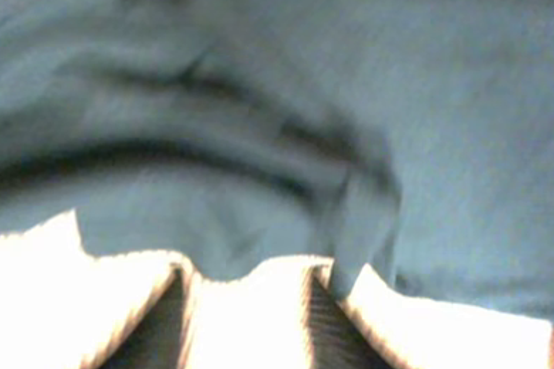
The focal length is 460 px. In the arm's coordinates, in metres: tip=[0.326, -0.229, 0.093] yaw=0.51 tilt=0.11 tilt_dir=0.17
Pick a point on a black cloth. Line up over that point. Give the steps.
Black cloth: pixel (348, 63)
Spot straight below the gripper: (219, 96)
Error right in the picture ≈ 0.051 m
Error up in the picture ≈ 0.012 m
Picture right, in the arm's axes = (cos(yaw), sin(yaw)) = (cos(0.51), sin(0.51)) = (0.873, 0.488)
Picture up, in the arm's axes = (-sin(yaw), cos(yaw)) = (-0.488, 0.873)
Move = error right × picture right + error up × picture up = 0.051 × (0.873, 0.488) + 0.012 × (-0.488, 0.873) = (0.039, 0.035) m
New position = tip + move = (0.326, -0.229) + (0.039, 0.035) = (0.365, -0.194) m
Distance to move = √(0.039² + 0.035²) = 0.052 m
Lined up to begin with (within 0.02 m)? 0.052 ≥ 0.02, so no
